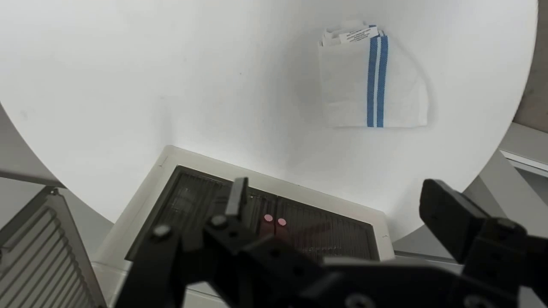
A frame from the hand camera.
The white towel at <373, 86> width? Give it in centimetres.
14.8 cm
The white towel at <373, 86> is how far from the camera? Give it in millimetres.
496 mm
